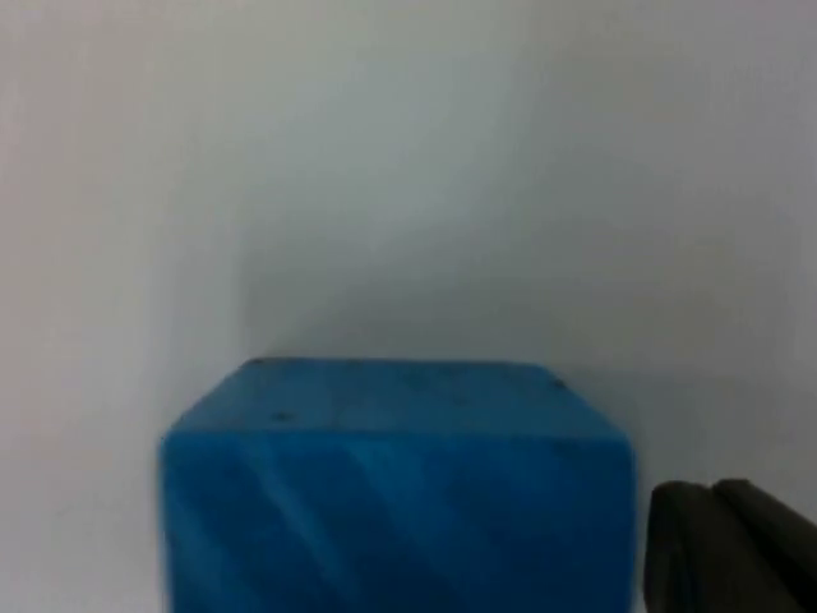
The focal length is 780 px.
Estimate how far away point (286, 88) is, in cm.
12.8
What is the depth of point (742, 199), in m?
0.129
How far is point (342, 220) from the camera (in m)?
0.130
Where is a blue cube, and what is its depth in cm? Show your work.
Pixel: (396, 491)
Edge pixels: (160, 485), (635, 485)
Apparent span = 635 − 160 = 475 px
Real span ≈ 5.0 cm
Depth = focal length × real span / apparent span = 780 × 5.0 / 475 = 8.2 cm
